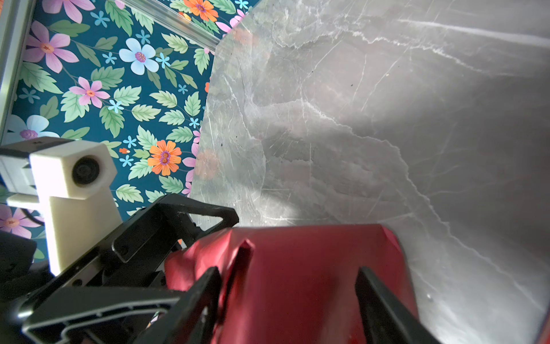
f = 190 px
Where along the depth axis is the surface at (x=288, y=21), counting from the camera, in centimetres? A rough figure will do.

31 centimetres

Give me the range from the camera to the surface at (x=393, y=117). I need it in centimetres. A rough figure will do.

17 centimetres

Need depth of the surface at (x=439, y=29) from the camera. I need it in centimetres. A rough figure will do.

15 centimetres

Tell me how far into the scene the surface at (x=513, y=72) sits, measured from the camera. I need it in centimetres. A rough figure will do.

12 centimetres

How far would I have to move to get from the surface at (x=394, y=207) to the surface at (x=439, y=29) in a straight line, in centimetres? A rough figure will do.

14 centimetres

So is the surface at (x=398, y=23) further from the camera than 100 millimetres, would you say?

yes

